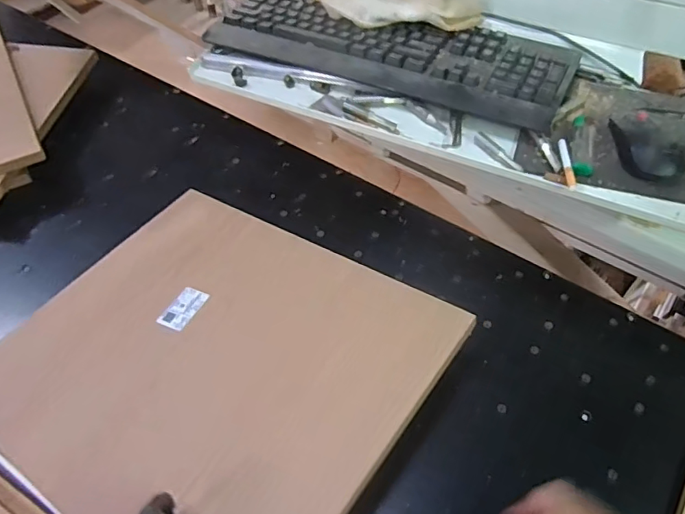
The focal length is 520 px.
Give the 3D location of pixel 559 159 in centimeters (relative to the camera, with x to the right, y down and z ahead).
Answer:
(22.9, -10.0, 53.1)

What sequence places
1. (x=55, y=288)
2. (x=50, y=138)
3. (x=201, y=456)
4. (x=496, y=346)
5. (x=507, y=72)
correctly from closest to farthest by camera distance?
(x=201, y=456)
(x=507, y=72)
(x=496, y=346)
(x=55, y=288)
(x=50, y=138)

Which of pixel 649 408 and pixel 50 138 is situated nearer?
pixel 649 408

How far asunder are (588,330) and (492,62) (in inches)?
14.33

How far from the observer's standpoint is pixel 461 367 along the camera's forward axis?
0.644 m

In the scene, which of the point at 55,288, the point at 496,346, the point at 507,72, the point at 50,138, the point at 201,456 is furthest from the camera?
the point at 50,138

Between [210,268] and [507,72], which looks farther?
[210,268]

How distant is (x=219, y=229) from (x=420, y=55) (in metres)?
0.366

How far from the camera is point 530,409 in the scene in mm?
603

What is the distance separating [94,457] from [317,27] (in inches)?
22.26

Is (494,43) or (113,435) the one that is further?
(494,43)

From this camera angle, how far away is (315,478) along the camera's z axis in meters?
0.483

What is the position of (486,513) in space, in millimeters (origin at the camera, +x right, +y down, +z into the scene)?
(157, 279, 530)

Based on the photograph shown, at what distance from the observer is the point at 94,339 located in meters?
0.669

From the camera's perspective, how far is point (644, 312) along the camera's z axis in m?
1.363

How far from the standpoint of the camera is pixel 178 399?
23.42 inches

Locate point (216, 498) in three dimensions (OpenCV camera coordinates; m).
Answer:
(-0.120, 0.233, 0.492)

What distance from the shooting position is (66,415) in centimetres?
60.6

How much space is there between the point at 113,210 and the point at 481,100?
1.932 feet

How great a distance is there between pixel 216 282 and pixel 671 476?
605 millimetres

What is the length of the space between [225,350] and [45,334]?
25.0cm

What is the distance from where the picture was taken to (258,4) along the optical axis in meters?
0.724

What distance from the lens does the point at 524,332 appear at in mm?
666
